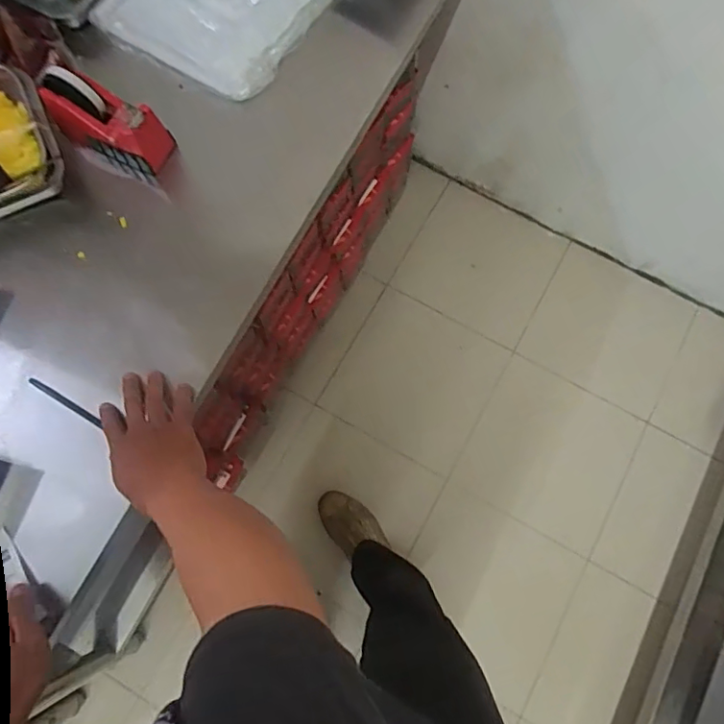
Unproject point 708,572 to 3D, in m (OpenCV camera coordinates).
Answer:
(0.804, 0.489, 1.304)

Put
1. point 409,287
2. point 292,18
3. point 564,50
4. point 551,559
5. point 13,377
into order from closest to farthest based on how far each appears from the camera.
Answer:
point 13,377, point 292,18, point 564,50, point 551,559, point 409,287

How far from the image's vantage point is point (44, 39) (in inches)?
32.92

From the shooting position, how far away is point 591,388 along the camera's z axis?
1.48 m

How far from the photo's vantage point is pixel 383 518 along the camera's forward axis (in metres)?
1.55

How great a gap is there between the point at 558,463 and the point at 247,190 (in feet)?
3.46

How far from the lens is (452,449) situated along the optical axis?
153.9 cm

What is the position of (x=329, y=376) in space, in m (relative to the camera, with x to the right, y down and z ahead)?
(-0.088, 0.041, 1.536)

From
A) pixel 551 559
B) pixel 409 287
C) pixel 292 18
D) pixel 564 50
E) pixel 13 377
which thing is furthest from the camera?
pixel 409 287

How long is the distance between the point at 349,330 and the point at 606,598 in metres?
0.95

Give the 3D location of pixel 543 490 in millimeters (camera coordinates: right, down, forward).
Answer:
(484, 341, 1495)

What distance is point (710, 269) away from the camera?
1.45 m

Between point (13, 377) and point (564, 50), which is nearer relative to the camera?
point (13, 377)

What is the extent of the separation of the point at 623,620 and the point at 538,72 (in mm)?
1324

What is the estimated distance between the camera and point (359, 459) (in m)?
1.54

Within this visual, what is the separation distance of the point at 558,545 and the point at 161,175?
1281 millimetres

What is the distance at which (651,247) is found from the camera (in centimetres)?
147.9

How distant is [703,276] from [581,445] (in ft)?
1.78

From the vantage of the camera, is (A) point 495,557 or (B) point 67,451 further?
(A) point 495,557

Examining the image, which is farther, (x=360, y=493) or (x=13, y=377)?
(x=360, y=493)

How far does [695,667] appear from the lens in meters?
1.23

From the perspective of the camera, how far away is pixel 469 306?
5.249ft

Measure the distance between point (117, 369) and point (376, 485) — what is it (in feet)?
3.15
